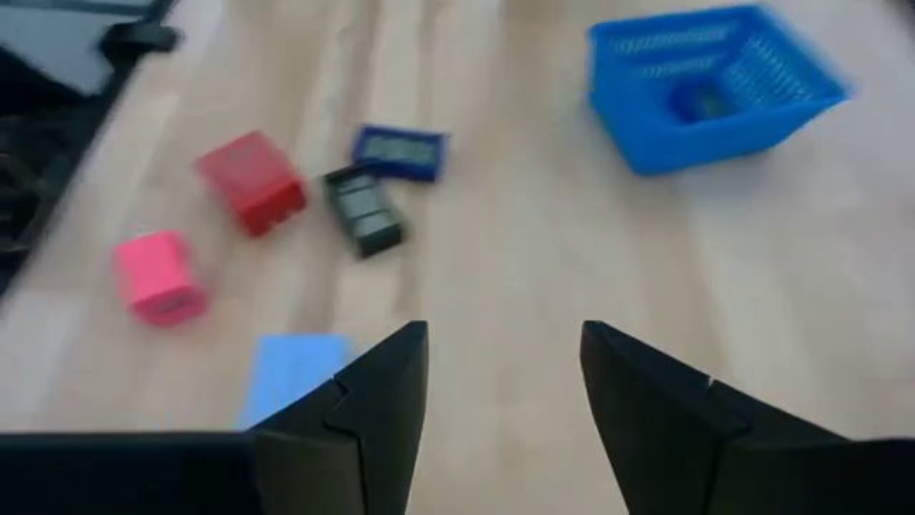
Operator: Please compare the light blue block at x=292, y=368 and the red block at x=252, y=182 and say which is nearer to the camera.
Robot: the light blue block
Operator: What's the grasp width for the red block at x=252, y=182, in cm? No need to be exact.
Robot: around 5cm
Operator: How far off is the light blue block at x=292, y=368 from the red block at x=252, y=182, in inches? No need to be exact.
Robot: around 5in
